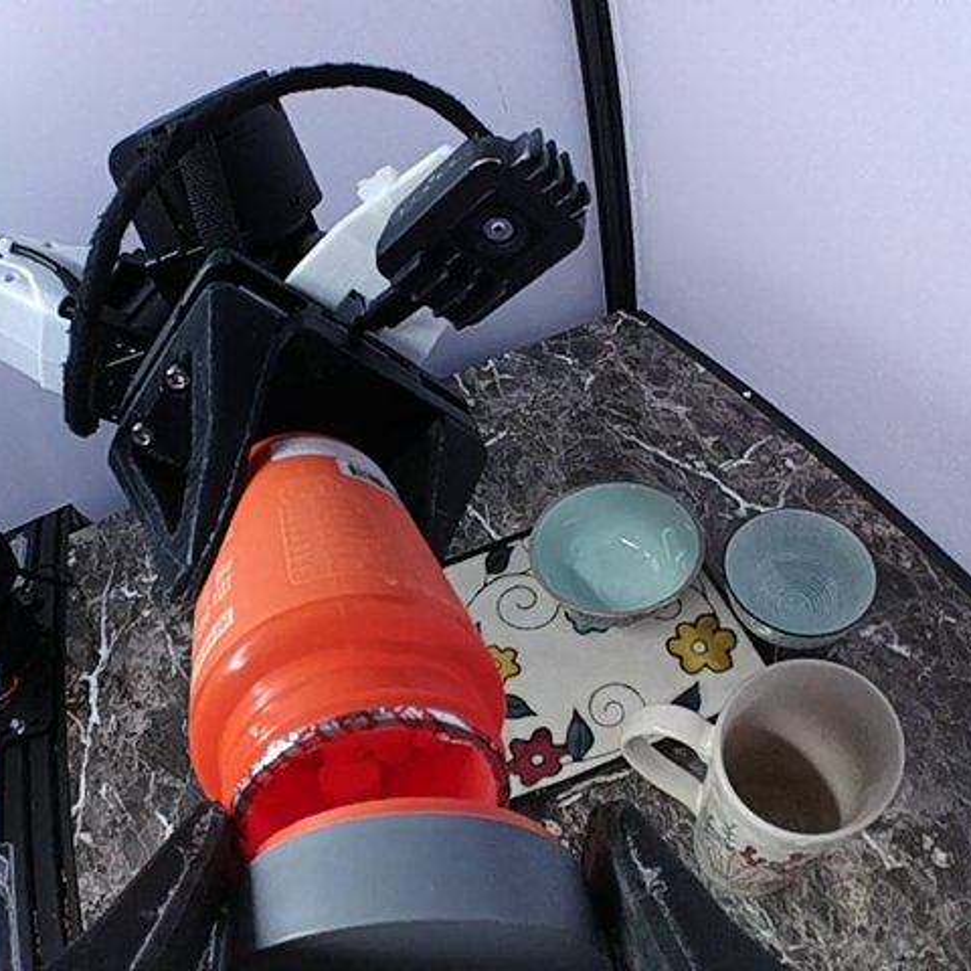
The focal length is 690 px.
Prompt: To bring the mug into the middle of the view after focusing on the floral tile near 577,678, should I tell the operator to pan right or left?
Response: right

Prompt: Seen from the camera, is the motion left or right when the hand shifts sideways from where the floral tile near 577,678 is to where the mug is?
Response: right

